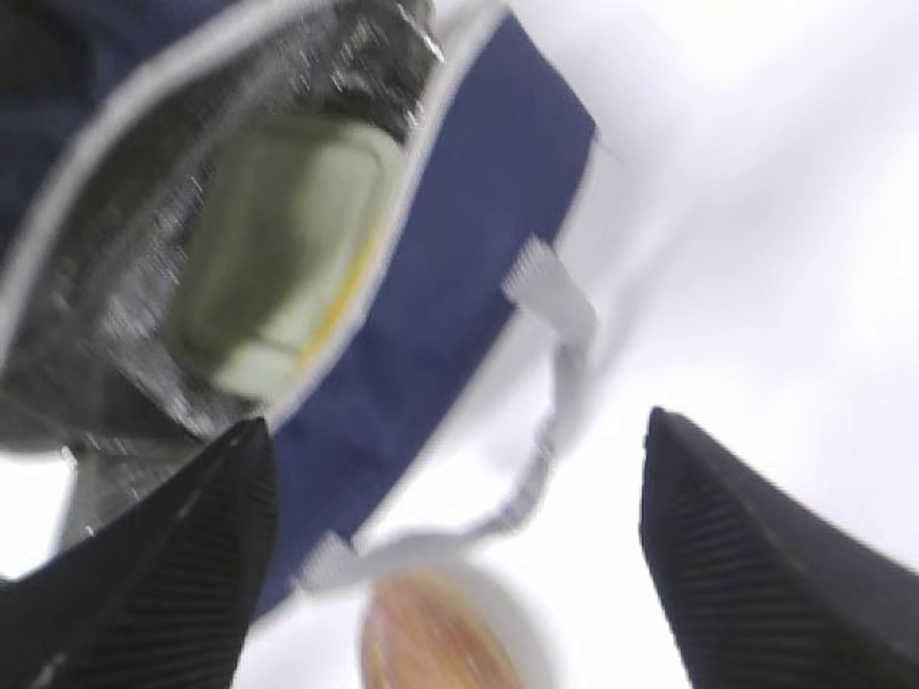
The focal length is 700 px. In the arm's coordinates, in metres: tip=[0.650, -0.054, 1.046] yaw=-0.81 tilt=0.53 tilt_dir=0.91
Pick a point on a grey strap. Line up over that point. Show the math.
Grey strap: pixel (323, 570)
Spot straight below the gripper: (487, 410)
Offset right in the picture ≈ -0.041 m
Offset up in the picture ≈ -0.036 m
Picture right, in the arm's axes = (cos(yaw), sin(yaw)) = (cos(-0.81), sin(-0.81)) = (0.689, -0.724)
Picture up, in the arm's axes = (-sin(yaw), cos(yaw)) = (0.724, 0.689)
Move = offset right · picture right + offset up · picture up = -0.041 · (0.689, -0.724) + (-0.036) · (0.724, 0.689) = (-0.054, 0.005) m
New position = tip + move = (0.650, -0.054) + (-0.054, 0.005) = (0.596, -0.049) m
Length of the move = √((-0.054)² + 0.005²) = 0.054 m
Lined up before moving (within 0.02 m)? 0.054 ≥ 0.02, so no
